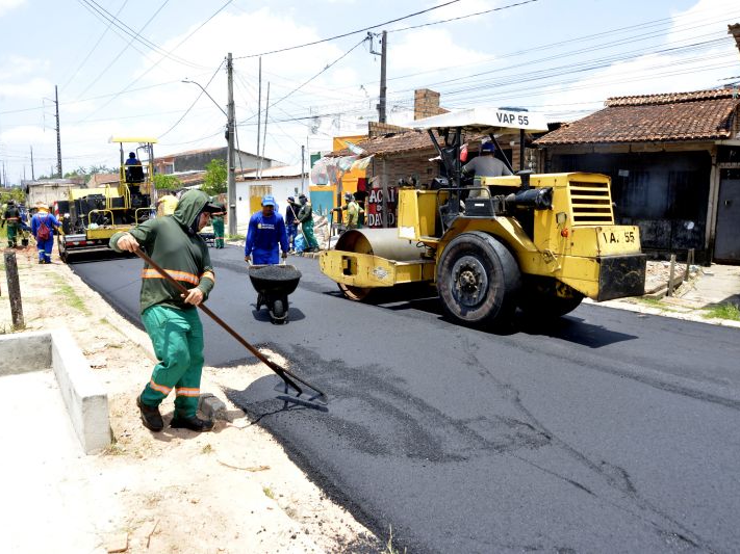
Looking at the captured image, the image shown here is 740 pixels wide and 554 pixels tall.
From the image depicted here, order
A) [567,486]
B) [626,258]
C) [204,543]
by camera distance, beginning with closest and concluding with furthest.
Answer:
[204,543] → [567,486] → [626,258]

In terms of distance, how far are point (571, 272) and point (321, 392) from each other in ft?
9.82

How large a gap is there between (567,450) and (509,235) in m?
3.13

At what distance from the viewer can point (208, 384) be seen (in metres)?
4.84

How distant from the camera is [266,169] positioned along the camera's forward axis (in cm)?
4638

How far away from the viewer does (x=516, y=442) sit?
3830 mm

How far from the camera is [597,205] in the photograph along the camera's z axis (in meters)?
6.32

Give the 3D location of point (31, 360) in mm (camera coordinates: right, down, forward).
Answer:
(-2936, 722, 5034)

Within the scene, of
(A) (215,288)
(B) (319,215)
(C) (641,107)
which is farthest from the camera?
(B) (319,215)

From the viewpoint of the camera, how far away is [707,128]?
12.6 meters

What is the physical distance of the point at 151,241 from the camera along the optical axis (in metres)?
3.91

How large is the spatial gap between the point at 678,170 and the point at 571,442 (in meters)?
11.6

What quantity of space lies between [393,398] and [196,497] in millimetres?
1857

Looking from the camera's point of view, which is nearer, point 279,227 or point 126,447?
point 126,447

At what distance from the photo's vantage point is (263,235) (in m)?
7.73

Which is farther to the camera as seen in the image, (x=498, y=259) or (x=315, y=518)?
(x=498, y=259)

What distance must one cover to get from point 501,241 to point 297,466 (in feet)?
12.9

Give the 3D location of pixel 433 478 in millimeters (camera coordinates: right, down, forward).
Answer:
(363, 1154, 3352)

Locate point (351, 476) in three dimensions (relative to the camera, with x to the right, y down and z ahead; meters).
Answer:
(-0.11, 1.16, 3.40)

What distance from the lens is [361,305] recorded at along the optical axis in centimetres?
818

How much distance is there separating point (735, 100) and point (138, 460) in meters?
16.1

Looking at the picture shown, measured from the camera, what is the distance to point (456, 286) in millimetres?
6868

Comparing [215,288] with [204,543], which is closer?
[204,543]
